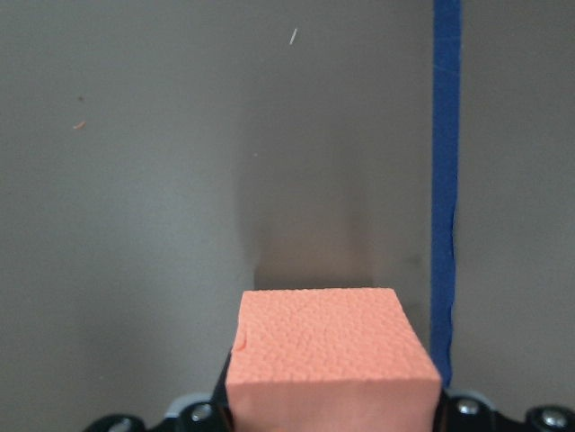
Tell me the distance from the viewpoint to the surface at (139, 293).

177 millimetres.

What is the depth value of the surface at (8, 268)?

177 millimetres.

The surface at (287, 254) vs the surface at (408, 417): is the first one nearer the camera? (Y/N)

N.

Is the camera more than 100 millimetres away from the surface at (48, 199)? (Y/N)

Y.

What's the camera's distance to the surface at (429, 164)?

161 millimetres.

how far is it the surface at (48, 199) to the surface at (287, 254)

100 millimetres.

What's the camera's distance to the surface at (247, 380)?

111 millimetres.

